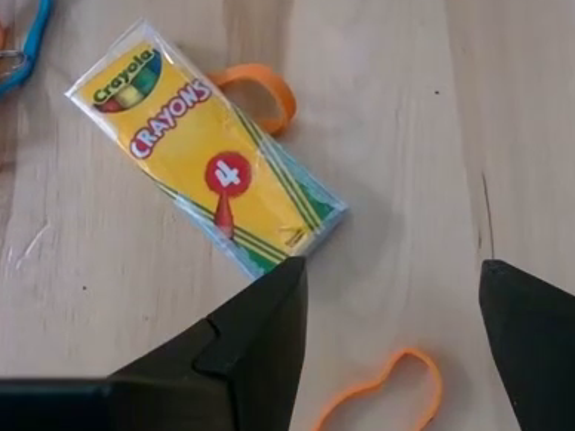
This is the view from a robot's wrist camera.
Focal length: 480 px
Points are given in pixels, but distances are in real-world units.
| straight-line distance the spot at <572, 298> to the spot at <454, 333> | 0.077 m |
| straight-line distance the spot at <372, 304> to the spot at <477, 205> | 0.048 m |
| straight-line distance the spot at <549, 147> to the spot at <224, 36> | 0.124 m |
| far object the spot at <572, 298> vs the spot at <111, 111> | the spot at <111, 111> |
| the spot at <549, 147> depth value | 0.154 m |
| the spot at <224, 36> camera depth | 0.181 m |
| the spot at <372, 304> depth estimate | 0.156 m |
